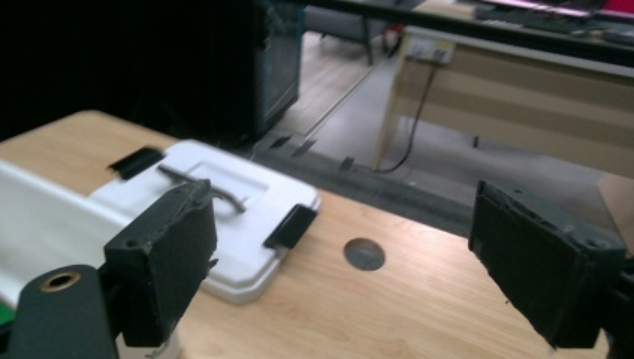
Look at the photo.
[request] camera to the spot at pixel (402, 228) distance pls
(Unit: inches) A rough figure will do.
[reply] The camera is 16 inches from the spot at pixel (402, 228).
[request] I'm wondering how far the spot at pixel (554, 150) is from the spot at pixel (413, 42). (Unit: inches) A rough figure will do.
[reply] Approximately 28 inches.
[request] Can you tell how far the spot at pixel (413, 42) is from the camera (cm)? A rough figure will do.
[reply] Close to 124 centimeters.
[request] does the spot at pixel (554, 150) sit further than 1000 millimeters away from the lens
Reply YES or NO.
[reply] YES
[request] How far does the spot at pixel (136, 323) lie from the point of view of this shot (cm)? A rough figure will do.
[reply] It's 7 centimeters away.
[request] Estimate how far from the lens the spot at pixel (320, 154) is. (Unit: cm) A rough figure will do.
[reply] Somewhere near 171 centimeters.
